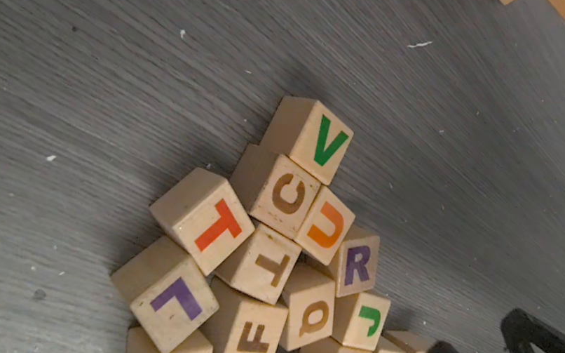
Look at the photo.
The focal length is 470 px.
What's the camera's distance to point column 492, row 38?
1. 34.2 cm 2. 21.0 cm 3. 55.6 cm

1. 34.2 cm

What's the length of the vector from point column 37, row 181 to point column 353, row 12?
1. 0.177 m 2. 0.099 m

1. 0.177 m

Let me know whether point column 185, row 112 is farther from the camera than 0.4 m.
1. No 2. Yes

1. No

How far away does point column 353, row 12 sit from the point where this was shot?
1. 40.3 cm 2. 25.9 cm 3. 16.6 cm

2. 25.9 cm

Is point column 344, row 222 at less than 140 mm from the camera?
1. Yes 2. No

2. No

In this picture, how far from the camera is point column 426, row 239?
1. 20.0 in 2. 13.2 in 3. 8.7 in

2. 13.2 in

